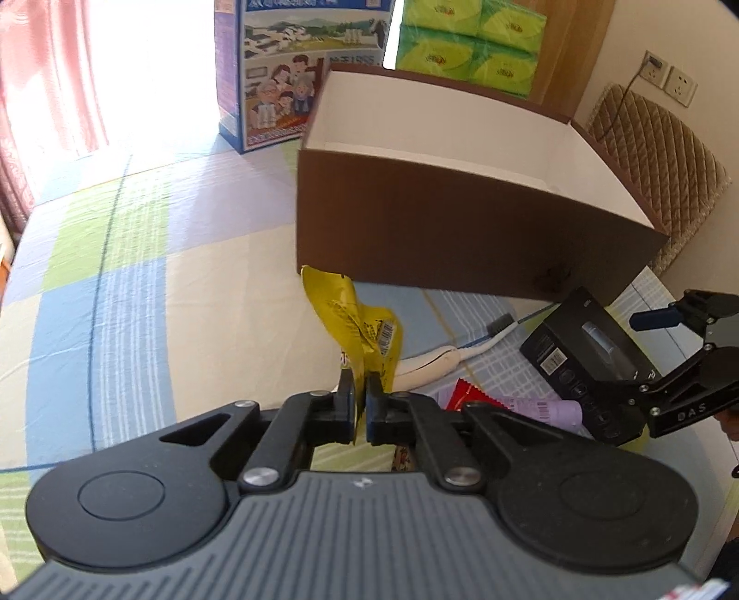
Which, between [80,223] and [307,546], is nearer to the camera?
[307,546]

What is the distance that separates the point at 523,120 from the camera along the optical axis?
390mm

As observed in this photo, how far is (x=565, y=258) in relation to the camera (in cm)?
26.2

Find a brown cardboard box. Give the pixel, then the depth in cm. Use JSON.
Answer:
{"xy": [462, 230], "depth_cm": 24.3}

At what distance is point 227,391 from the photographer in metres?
0.220

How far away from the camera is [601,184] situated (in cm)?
33.1

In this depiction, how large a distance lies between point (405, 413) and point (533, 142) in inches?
18.45

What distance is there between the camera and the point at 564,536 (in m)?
0.038

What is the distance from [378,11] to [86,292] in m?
0.473

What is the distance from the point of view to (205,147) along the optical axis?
1.326 ft

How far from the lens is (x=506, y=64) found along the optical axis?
0.452m

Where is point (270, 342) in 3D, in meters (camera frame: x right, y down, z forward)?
(-0.068, 0.035, 0.248)

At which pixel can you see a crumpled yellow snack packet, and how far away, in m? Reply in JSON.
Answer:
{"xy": [358, 323], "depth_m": 0.130}

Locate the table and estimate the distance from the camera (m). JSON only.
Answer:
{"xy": [138, 286], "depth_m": 0.258}

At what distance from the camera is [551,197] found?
212mm

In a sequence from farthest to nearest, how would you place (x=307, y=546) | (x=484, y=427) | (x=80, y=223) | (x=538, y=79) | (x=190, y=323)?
1. (x=538, y=79)
2. (x=80, y=223)
3. (x=190, y=323)
4. (x=484, y=427)
5. (x=307, y=546)

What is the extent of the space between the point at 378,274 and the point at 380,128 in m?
0.243

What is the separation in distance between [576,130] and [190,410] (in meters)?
0.542

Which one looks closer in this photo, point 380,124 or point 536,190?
point 536,190

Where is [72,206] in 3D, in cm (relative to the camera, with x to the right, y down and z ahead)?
(-36.4, -11.1, 30.7)
